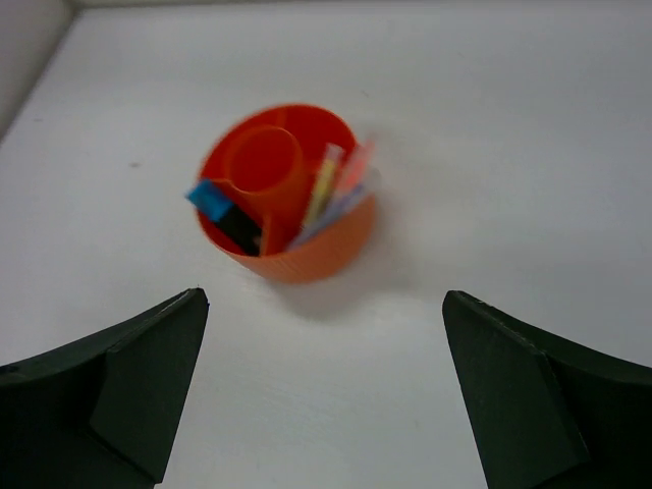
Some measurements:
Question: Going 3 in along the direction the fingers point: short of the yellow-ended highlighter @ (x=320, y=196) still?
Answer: Yes

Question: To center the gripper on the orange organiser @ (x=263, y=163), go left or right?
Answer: Left

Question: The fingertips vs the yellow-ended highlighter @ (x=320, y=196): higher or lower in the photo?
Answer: Lower

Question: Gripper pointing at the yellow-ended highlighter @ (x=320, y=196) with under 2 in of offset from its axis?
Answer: No

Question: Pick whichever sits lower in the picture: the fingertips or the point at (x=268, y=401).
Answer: The point at (x=268, y=401)

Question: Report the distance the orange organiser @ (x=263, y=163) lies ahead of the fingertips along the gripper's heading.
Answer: 7.9 in

